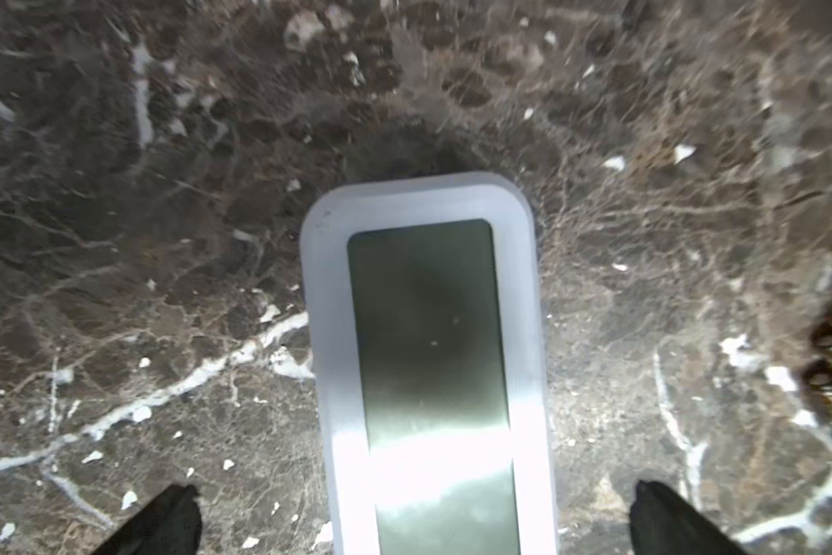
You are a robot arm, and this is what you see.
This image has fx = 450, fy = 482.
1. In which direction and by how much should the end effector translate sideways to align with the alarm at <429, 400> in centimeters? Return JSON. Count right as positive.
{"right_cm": 0.7}
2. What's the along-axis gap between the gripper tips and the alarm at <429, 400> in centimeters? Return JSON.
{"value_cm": 4.4}
